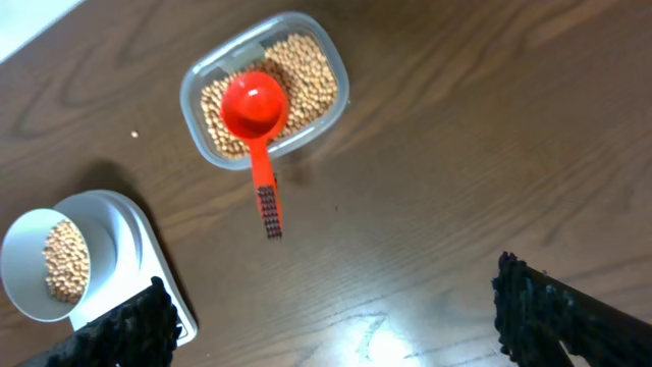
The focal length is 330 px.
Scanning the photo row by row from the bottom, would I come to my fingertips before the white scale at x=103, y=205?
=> yes
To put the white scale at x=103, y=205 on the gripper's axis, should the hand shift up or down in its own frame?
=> down
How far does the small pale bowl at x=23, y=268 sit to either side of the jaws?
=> 34.1 cm left
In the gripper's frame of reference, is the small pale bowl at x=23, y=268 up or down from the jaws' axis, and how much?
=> 17.3 cm down
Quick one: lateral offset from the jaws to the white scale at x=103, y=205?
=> 25.9 cm left
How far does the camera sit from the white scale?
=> 38.4 cm
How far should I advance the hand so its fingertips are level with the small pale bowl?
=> 22.3 cm
